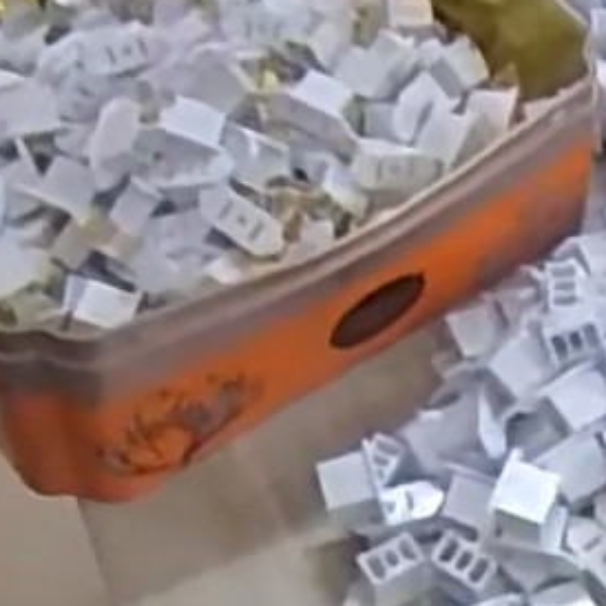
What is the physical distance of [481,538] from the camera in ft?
1.43

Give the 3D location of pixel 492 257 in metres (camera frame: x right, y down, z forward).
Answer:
(0.070, -0.017, 0.518)

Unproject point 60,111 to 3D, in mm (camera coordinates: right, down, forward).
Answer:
(-91, -72, 539)

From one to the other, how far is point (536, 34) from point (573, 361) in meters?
0.18

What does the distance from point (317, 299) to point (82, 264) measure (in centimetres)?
8.5

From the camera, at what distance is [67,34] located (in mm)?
609

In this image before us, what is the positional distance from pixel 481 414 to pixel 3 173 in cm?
19.8

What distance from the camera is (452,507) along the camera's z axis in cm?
44.5

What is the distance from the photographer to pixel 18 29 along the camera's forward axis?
0.62 m

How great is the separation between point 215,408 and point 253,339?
0.097ft

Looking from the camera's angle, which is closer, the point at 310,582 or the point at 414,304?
the point at 310,582

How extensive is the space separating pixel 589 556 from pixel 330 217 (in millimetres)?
146

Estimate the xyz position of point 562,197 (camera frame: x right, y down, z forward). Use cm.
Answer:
(9.7, -3.9, 52.0)

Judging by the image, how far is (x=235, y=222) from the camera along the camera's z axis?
482mm

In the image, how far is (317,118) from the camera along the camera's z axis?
50.3cm

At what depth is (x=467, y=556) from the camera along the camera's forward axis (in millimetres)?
434

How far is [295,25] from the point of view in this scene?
542 mm

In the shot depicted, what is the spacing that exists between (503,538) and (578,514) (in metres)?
0.03

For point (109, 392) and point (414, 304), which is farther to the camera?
point (414, 304)

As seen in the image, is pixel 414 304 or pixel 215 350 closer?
pixel 215 350

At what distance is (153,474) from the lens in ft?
1.56
